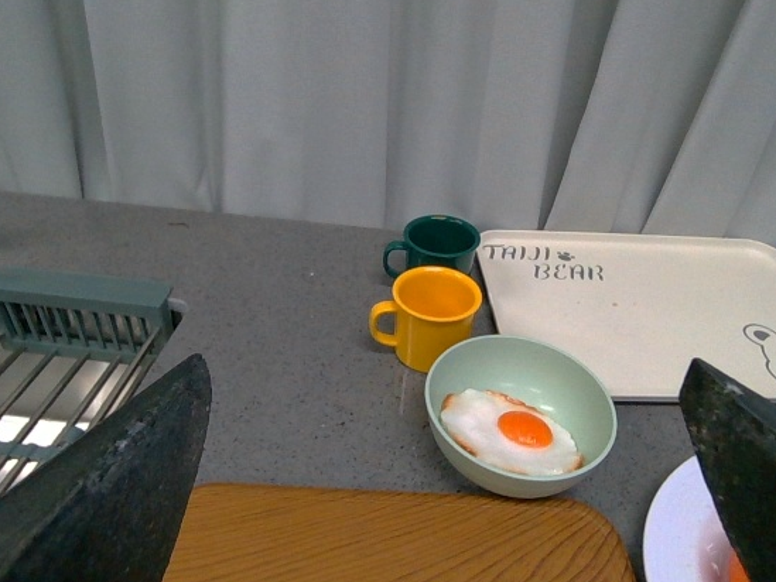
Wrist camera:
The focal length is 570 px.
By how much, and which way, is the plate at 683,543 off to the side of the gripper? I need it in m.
0.170 meters right
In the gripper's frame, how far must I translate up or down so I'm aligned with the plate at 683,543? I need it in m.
0.248 meters down
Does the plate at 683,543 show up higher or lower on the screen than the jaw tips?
lower
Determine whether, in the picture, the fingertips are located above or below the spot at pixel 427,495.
above
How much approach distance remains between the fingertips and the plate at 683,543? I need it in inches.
roughly 5.3 inches
